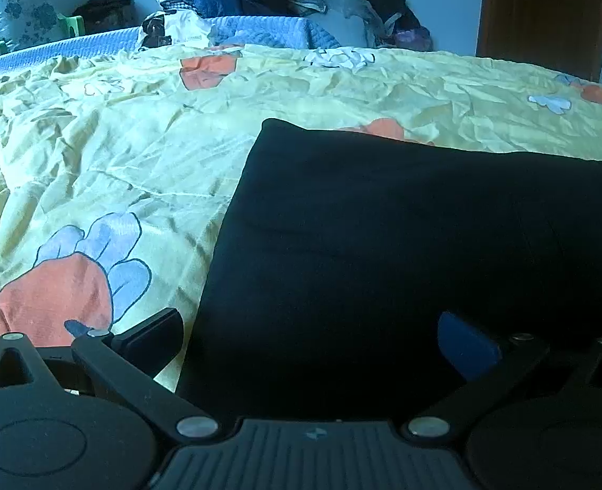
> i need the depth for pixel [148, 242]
approximately 7.6 in
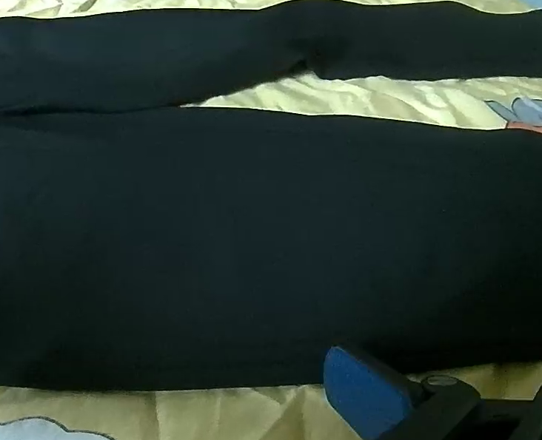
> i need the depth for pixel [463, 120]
approximately 13.1 in
